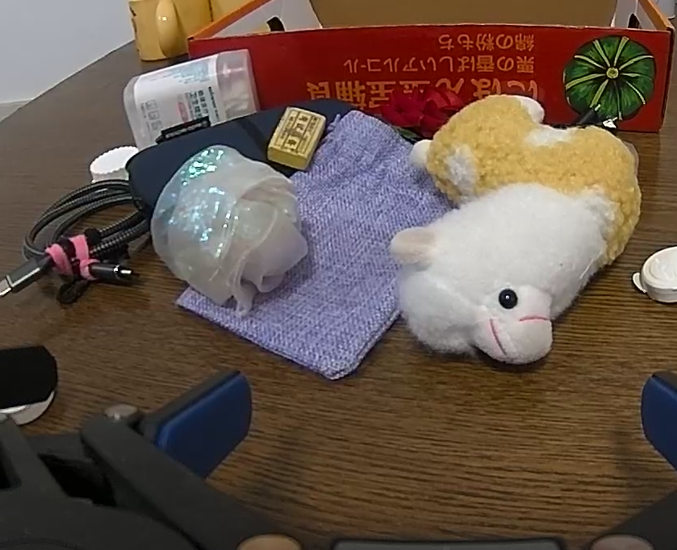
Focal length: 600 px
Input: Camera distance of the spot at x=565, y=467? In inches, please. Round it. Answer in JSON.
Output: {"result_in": 7}
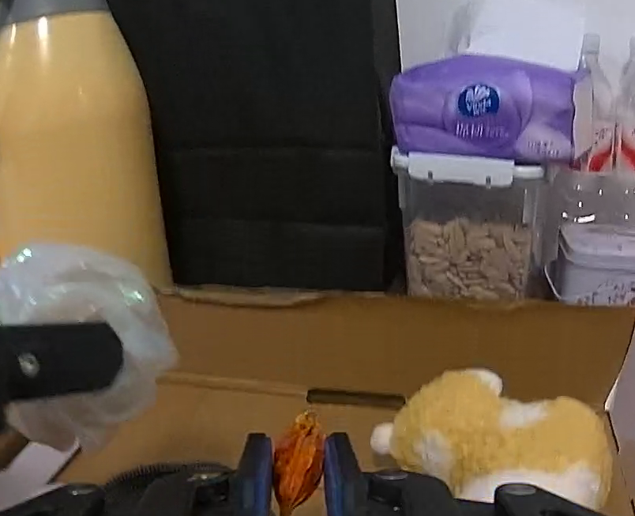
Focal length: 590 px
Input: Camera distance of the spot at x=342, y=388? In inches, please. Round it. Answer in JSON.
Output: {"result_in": 14}
